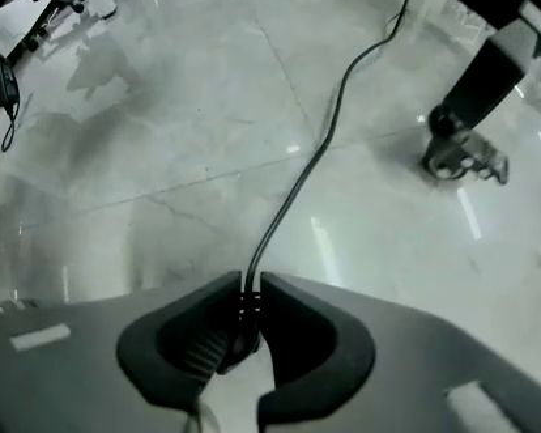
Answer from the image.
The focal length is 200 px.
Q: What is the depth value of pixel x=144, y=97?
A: About 7.5 in.
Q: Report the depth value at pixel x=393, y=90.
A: About 6.6 in.
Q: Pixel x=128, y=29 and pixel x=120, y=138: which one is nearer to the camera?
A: Pixel x=120, y=138.
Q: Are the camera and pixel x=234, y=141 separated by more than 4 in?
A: Yes.
